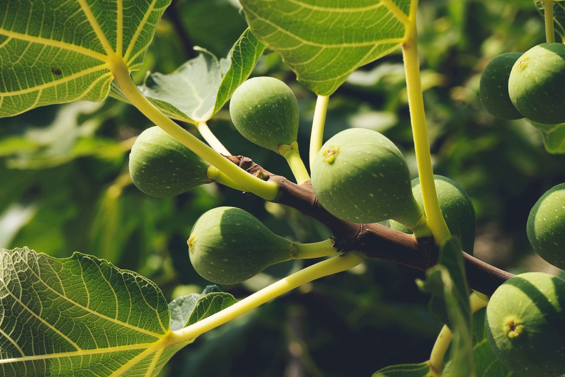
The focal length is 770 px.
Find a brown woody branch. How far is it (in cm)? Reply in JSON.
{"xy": [375, 233], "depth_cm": 30.0}
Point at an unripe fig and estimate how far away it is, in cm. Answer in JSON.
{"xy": [364, 179], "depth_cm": 27.0}
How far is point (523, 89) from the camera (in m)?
0.30
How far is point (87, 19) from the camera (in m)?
0.30
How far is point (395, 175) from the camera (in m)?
0.27
